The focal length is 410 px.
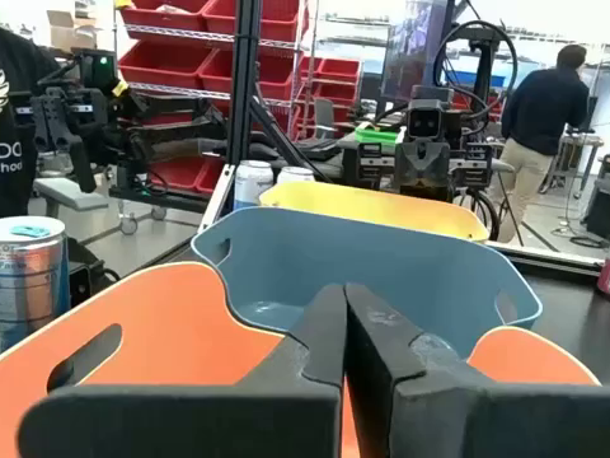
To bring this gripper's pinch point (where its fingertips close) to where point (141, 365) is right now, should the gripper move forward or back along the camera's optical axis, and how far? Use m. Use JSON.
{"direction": "forward", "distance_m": 0.140}

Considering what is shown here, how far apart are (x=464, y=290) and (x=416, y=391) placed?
38.1cm

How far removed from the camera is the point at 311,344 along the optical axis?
70mm

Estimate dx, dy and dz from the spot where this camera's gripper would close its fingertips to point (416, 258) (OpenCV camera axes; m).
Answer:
(0.104, 0.011, 0.310)

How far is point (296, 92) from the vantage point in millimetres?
2578

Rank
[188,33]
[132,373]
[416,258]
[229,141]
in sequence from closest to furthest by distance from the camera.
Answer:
1. [132,373]
2. [416,258]
3. [229,141]
4. [188,33]

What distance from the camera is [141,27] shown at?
7.528 ft

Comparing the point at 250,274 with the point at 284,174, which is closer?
the point at 250,274

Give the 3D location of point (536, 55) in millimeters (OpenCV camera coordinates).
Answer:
(2657, -1989, 4734)

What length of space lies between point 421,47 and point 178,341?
107.3 cm

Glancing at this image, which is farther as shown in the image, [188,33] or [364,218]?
[188,33]

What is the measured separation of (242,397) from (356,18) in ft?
18.393

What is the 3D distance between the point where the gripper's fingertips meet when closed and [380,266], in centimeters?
32.6

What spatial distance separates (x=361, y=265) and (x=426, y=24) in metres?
0.889

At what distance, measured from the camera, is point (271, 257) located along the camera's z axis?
17.56 inches

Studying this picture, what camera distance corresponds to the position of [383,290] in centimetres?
43.2

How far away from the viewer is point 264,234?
0.440m

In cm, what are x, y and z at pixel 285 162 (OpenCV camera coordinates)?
(-3.7, -12.3, 76.4)

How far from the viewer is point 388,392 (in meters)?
0.064

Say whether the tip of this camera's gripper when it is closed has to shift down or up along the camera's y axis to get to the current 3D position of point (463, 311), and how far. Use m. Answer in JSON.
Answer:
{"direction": "down", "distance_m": 0.062}

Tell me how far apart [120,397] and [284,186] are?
1.773 feet

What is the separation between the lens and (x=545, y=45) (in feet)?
15.410

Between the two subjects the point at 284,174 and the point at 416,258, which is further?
the point at 284,174

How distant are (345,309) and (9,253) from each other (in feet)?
0.942

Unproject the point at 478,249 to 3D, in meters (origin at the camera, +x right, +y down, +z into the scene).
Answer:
(0.166, 0.020, 0.396)

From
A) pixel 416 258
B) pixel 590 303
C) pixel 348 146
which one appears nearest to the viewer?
pixel 416 258

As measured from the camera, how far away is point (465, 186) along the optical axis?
23.17 inches
